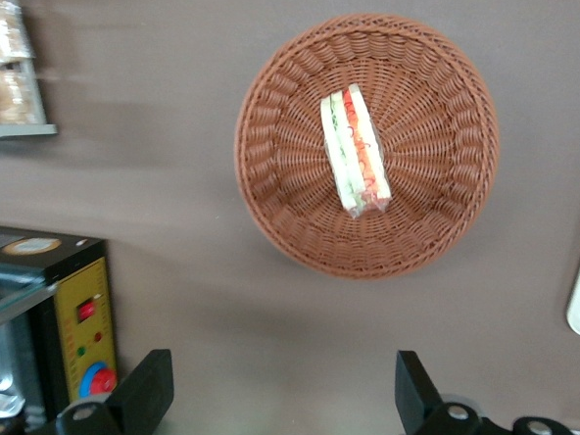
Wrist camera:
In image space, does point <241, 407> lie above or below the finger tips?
Below.
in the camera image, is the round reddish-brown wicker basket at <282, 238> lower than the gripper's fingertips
No.
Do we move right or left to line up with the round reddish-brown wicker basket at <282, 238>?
left
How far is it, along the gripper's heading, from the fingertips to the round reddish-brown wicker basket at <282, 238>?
About 12.2 inches.
